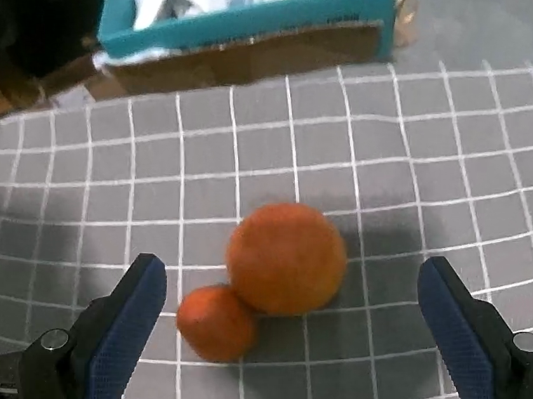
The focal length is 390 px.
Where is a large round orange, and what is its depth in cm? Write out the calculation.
Position in the image: (286, 258)
Edges: (225, 259), (346, 259)
Size in the image = 346 − 225 = 121 px
True size ≈ 6.5 cm
Depth = focal length × true size ÷ size in the image = 390 × 6.5 ÷ 121 = 21.0 cm
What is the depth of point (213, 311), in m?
0.198
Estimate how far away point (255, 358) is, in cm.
22.0
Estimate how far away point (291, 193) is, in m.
0.267
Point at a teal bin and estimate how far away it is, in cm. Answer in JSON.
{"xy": [371, 0], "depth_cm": 40.4}
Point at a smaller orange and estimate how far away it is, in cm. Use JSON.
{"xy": [215, 321], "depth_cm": 19.6}
